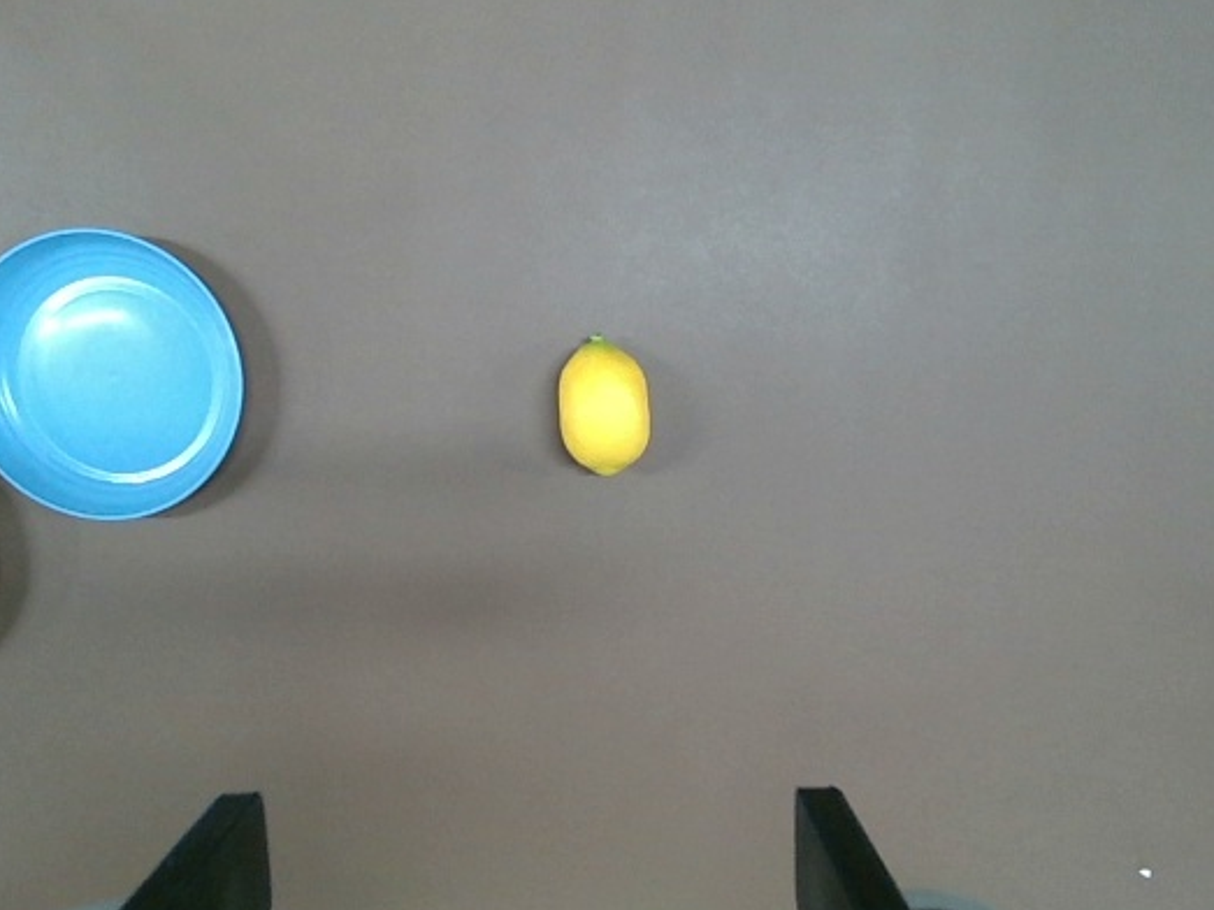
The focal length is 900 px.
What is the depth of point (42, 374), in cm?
62.1
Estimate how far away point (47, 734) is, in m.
0.679
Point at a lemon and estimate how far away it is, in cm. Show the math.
Position in the image: (604, 388)
Endpoints: (604, 340), (604, 474)
Apparent size = 474 - 340 = 134 px
Physical size ≈ 8.8 cm
Distance = focal length · physical size / apparent size = 900 · 8.8 / 134 = 59.1 cm
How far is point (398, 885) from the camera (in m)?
0.697
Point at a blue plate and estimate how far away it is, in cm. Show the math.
Position in the image: (94, 349)
Endpoints: (98, 230), (98, 518)
Apparent size = 518 - 230 = 288 px
Physical size ≈ 19.8 cm
Distance = focal length · physical size / apparent size = 900 · 19.8 / 288 = 61.9 cm
